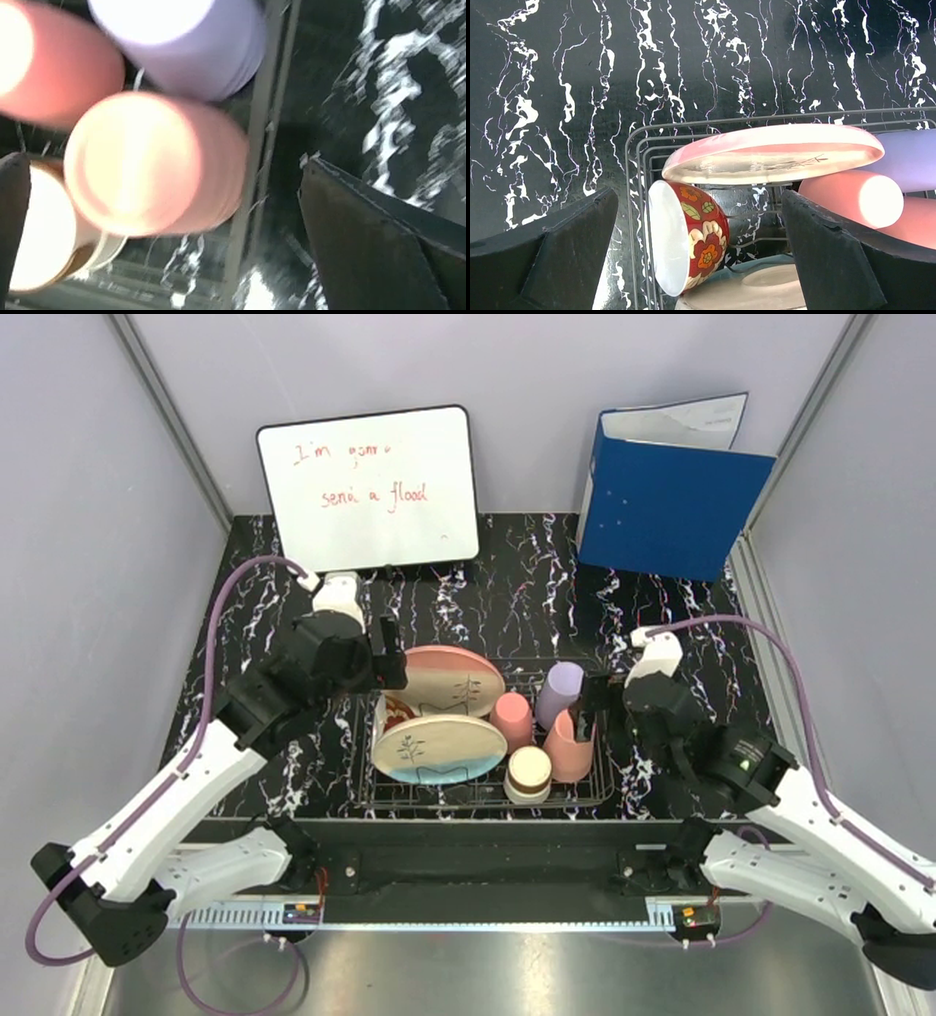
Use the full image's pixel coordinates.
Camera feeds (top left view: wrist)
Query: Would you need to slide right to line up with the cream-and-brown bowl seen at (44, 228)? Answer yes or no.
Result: no
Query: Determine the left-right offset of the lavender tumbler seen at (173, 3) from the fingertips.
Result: 0.005 m right
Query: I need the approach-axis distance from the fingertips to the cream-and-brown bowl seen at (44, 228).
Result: 0.031 m
